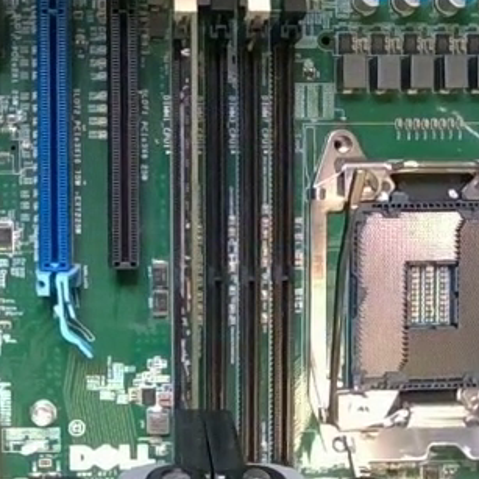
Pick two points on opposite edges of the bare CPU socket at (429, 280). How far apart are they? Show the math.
True size ≈ 5.8 cm
Edges: (428, 389), (431, 204)
Size in pixels = sqrt((431 - 428)^2 + (389 - 204)^2) = 185 px
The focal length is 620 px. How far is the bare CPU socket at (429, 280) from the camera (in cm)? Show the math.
Depth = focal length * true size / size in pixels = 620 * 5.8 / 185 = 19.4 cm
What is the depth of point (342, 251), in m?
0.190
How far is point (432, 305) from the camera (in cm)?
19.2
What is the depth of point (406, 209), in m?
0.190
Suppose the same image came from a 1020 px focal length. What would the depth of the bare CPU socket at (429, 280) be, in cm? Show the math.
Depth = focal length * true size / size in pixels = 1020 * 5.8 / 185 = 32.0 cm
